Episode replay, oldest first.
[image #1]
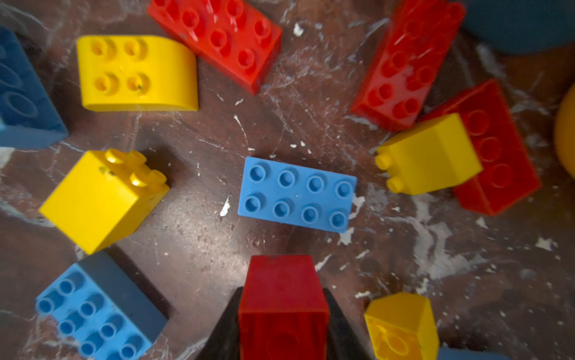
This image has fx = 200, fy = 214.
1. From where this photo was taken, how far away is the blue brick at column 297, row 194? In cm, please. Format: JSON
{"value_cm": 11.4}
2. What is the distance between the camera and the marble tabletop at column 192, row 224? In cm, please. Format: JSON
{"value_cm": 13.4}
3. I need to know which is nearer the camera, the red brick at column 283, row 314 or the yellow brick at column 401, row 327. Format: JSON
{"value": "red brick"}
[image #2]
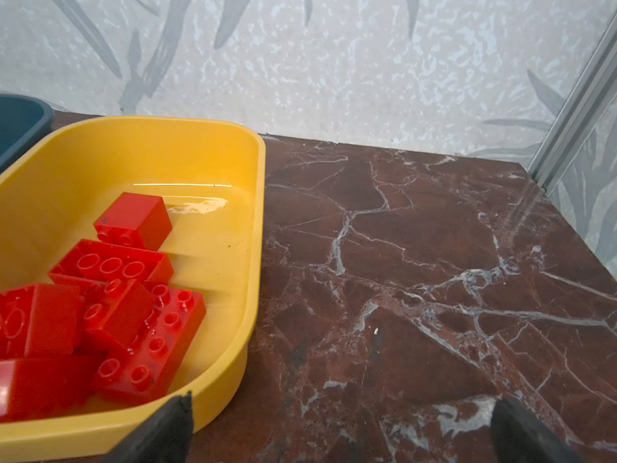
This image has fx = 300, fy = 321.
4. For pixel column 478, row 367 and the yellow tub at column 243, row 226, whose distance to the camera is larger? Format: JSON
{"value": "yellow tub at column 243, row 226"}
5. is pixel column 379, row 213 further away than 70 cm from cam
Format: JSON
{"value": false}
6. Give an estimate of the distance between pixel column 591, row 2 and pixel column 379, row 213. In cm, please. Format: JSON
{"value_cm": 34.1}
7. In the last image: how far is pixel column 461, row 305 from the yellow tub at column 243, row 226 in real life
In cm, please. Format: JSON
{"value_cm": 20.1}
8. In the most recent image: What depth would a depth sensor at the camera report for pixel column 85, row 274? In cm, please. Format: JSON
{"value_cm": 21.9}
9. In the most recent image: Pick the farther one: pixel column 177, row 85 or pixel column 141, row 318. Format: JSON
{"value": "pixel column 177, row 85"}
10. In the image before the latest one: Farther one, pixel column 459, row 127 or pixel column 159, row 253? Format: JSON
{"value": "pixel column 159, row 253"}
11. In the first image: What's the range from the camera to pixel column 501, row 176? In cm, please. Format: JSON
{"value_cm": 11.7}
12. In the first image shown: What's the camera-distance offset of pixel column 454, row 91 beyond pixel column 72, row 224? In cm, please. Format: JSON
{"value_cm": 3.0}
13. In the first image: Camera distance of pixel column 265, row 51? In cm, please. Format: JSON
{"value_cm": 10.9}
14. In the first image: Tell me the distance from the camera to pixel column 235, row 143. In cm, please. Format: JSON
{"value_cm": 13.0}
